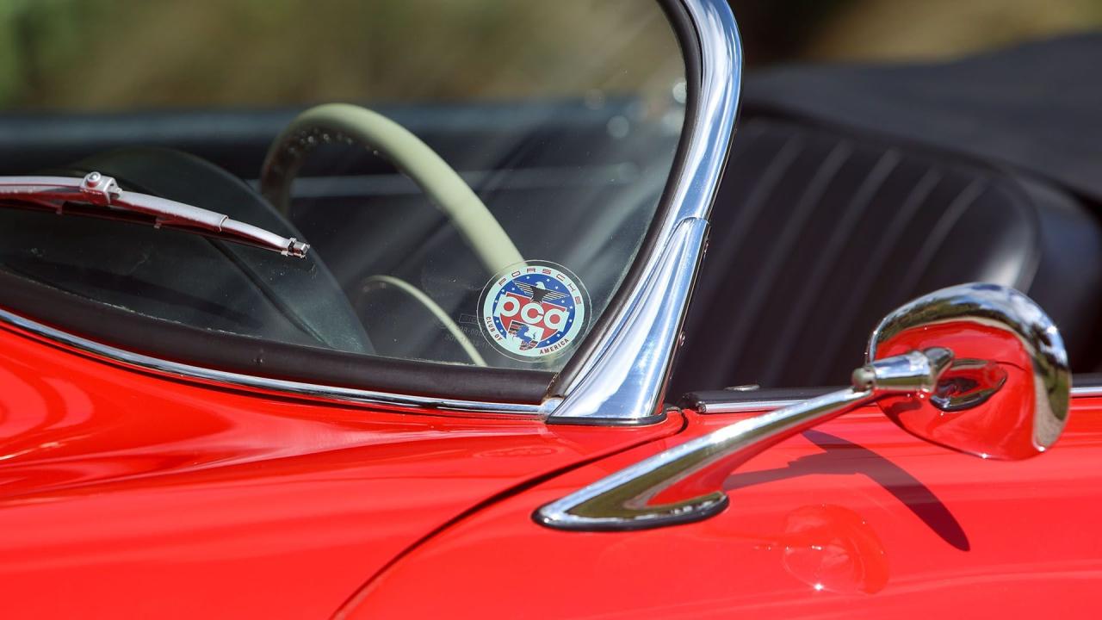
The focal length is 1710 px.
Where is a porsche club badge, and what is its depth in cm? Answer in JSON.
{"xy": [534, 310], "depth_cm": 110.5}
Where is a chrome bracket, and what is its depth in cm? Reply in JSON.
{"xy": [725, 452], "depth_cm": 98.4}
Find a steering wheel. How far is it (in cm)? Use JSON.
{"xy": [401, 157], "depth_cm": 124.8}
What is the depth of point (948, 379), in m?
0.996
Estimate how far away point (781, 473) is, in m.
1.056
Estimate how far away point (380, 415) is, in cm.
107.8
